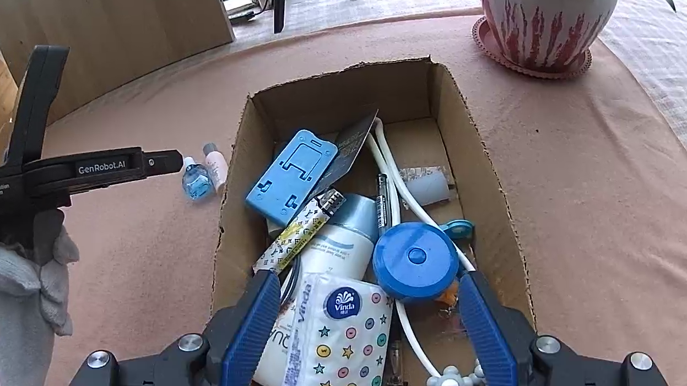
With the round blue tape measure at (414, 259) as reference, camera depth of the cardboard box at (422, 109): farther.
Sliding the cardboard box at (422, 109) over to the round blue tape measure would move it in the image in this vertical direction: down.
